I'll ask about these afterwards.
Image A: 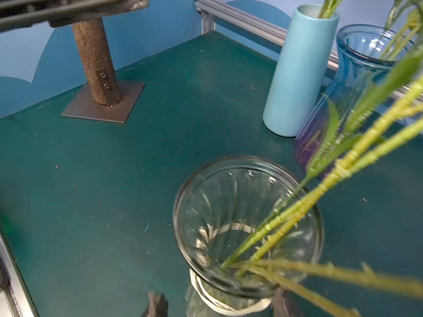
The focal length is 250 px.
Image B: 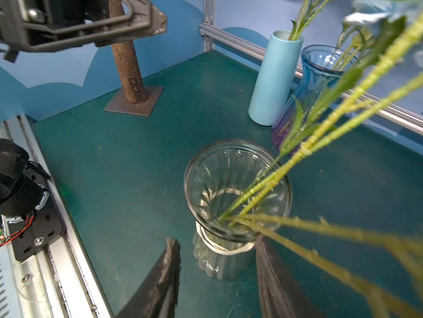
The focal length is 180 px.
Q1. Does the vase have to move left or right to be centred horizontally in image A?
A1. Left

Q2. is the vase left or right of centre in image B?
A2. Right

